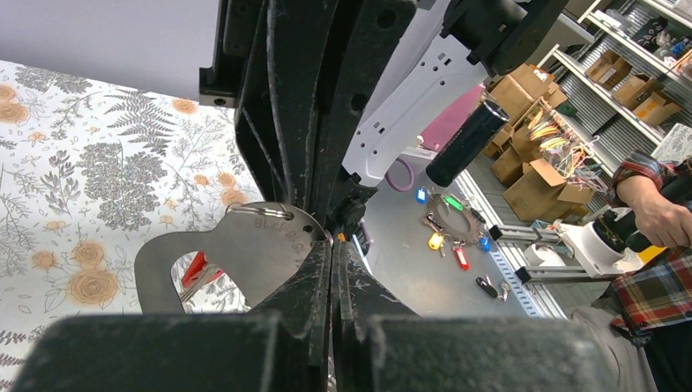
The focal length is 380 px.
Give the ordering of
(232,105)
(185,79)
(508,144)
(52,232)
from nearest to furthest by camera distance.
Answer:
(232,105) → (52,232) → (185,79) → (508,144)

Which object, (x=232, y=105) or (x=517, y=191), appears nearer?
(x=232, y=105)

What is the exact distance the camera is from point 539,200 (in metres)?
2.819

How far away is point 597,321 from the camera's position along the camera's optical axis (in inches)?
33.45

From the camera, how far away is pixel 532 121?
3363 mm

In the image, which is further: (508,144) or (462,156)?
(508,144)

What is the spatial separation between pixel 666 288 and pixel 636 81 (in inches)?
130.83

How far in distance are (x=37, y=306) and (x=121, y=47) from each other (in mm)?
428

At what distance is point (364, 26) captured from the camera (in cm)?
13.2

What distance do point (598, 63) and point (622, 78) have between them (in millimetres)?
256

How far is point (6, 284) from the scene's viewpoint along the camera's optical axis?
0.355 m

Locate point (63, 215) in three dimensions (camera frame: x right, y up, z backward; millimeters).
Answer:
(-324, -22, -426)

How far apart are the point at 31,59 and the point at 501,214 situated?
2.796 meters

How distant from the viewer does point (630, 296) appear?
86.7 cm

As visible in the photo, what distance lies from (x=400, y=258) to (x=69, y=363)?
643mm

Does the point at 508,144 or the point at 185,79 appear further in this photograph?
the point at 508,144

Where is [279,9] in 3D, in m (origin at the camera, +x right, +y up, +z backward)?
(-0.021, 0.059, -0.120)

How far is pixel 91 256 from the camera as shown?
41.0cm

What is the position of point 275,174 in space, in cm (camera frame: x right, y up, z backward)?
(-3.2, 1.0, -17.4)

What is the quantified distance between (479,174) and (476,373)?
10.863 ft

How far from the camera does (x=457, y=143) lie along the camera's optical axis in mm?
842

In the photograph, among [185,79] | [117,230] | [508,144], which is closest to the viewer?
[117,230]

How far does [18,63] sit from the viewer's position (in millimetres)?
566
